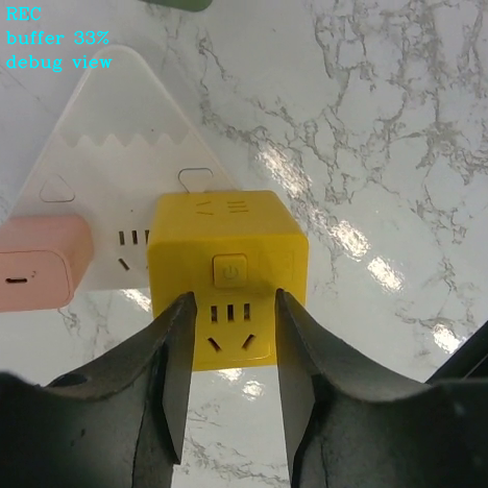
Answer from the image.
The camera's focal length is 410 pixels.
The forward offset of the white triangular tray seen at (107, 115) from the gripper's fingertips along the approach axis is 3 in.
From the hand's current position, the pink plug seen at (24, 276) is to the left.
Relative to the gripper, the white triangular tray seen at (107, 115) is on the left.
